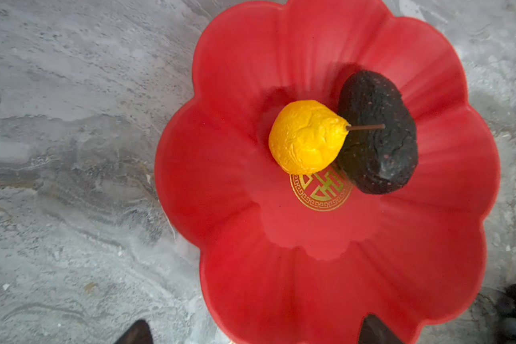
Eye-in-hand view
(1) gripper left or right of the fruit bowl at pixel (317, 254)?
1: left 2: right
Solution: 1
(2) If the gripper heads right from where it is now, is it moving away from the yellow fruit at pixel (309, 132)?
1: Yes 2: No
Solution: 2
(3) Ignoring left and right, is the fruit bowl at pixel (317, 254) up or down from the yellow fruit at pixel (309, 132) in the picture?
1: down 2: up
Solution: 1
